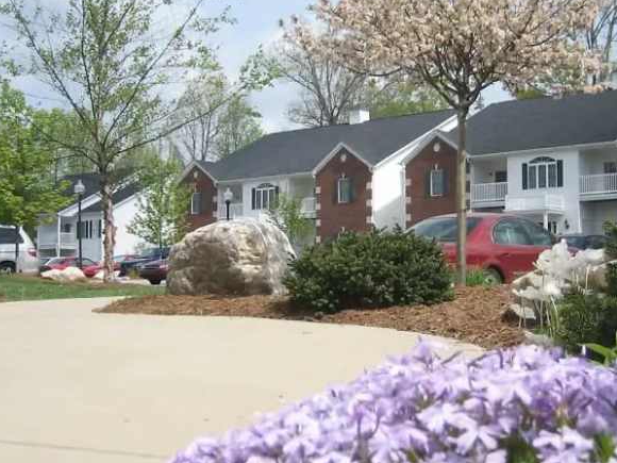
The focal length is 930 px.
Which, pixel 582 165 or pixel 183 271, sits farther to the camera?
pixel 582 165

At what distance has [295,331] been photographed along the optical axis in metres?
7.79

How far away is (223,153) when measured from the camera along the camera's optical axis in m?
72.5

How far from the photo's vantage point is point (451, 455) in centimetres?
157

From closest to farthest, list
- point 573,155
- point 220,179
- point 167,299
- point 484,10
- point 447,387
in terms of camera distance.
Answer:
1. point 447,387
2. point 167,299
3. point 484,10
4. point 573,155
5. point 220,179

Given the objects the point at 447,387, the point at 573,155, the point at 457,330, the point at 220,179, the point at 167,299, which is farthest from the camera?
the point at 220,179

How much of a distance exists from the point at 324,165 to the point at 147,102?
2660cm

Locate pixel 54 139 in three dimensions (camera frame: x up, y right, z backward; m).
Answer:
(2.11, -5.84, -21.53)

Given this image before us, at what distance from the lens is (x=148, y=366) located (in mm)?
6062

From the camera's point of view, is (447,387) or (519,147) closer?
(447,387)

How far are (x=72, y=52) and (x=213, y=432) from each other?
1797cm

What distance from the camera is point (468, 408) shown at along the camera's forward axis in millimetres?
1703

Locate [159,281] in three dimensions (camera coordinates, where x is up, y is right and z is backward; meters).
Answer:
(-1.79, -5.35, -33.43)

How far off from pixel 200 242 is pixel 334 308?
10.5 feet

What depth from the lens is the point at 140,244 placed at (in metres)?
57.1

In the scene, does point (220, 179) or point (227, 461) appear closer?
point (227, 461)

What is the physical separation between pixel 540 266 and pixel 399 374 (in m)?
5.61

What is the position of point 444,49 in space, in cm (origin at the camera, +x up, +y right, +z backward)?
(257, 192, -1303)

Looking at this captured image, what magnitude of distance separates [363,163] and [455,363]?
4385cm

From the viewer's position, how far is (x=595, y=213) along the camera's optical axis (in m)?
42.6

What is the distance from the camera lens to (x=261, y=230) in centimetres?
1205

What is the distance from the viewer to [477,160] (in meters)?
44.6

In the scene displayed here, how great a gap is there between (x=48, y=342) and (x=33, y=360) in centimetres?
86
